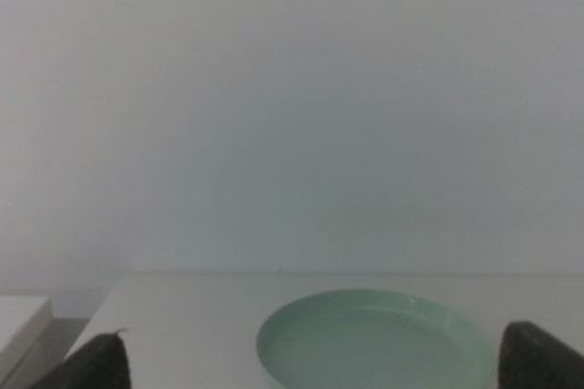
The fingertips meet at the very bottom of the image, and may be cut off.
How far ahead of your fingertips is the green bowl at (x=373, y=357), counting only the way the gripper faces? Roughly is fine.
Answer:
0.33 m.
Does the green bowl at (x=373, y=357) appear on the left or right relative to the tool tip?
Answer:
Right.
